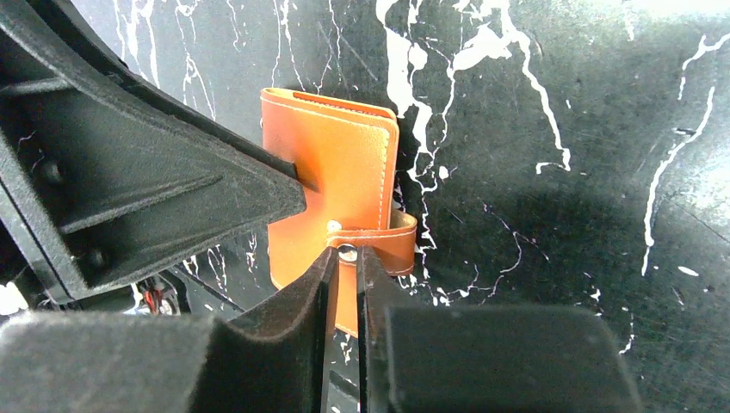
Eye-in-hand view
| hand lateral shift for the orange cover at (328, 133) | left: 6 millimeters |
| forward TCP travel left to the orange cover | 36 millimeters |
